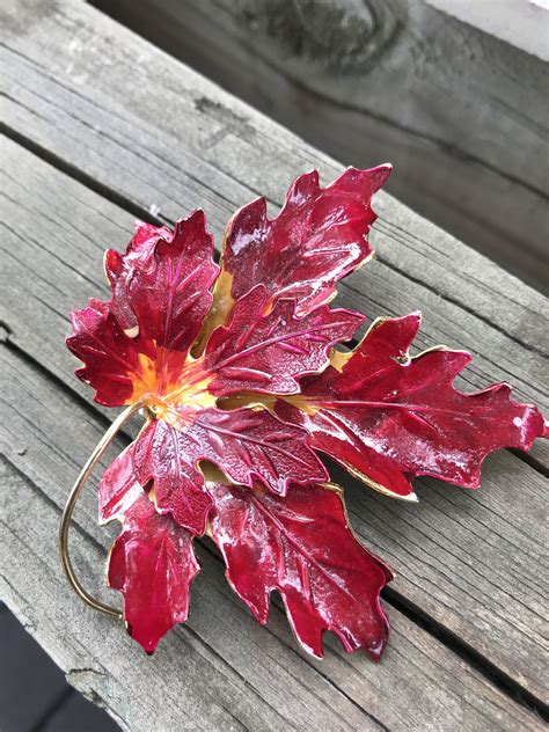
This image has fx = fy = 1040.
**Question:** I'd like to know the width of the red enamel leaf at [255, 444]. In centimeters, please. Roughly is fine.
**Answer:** 6 cm

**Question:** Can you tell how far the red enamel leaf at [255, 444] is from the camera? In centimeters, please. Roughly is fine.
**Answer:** 14 cm

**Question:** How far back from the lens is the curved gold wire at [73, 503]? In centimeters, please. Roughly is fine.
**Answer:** 14 cm

